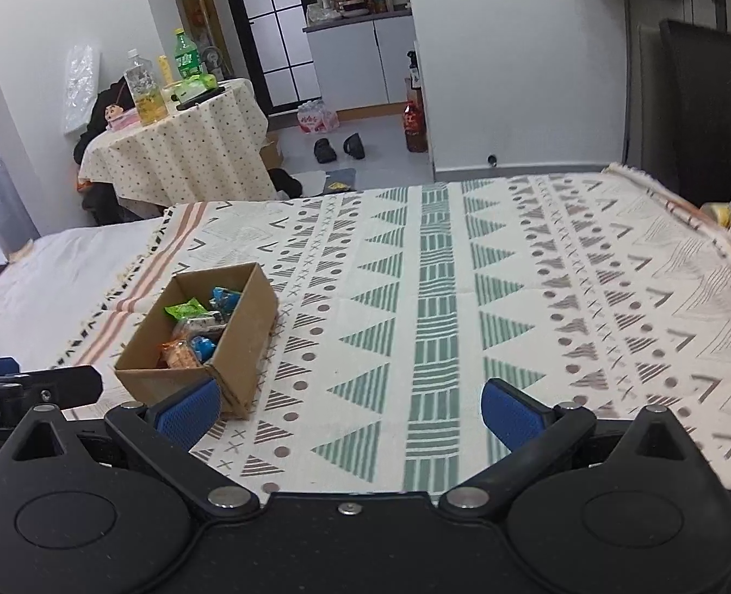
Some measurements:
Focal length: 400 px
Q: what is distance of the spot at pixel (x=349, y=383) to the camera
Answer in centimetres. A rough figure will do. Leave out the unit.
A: 47
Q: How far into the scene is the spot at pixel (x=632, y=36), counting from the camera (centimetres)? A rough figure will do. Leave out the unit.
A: 113
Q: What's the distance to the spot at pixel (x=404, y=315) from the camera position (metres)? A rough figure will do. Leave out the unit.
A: 0.55
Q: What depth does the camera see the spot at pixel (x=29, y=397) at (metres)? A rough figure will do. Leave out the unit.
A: 0.11
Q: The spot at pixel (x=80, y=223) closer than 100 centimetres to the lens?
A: no
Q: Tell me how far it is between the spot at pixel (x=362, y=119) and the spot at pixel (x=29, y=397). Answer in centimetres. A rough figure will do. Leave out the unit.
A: 294
